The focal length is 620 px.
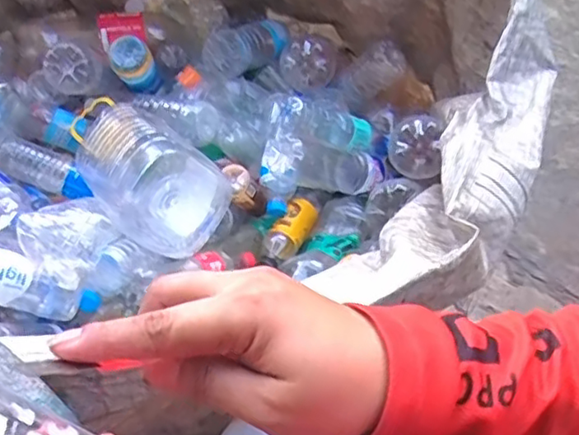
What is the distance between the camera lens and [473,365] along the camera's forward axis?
26.4 centimetres

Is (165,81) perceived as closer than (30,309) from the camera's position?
No

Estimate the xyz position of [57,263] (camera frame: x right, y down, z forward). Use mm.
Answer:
(-293, 58, 786)

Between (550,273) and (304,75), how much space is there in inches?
29.77

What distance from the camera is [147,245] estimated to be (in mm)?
805

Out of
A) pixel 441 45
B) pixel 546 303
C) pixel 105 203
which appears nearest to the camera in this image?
pixel 105 203

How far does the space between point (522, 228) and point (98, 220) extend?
1046 mm

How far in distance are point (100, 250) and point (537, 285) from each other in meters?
0.95

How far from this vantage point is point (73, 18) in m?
1.15

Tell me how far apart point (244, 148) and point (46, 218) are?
360 mm

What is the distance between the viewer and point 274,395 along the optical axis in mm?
234

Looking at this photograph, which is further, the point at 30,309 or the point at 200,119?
the point at 200,119

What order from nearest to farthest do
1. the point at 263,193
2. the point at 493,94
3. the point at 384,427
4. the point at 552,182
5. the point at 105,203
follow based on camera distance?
the point at 384,427
the point at 105,203
the point at 493,94
the point at 263,193
the point at 552,182

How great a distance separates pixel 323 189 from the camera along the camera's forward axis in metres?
1.04

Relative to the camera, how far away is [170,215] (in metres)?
0.80

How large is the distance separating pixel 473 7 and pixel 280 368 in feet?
3.00

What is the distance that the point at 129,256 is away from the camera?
33.05 inches

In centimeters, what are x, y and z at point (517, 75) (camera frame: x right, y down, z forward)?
(33.6, -20.9, 91.4)

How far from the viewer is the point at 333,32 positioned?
1239 millimetres

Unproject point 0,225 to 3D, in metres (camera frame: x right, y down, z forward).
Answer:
(-0.363, 0.010, 0.783)

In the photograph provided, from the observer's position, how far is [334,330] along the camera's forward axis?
24.6 centimetres

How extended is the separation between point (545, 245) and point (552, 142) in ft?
1.35

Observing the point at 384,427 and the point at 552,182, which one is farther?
the point at 552,182
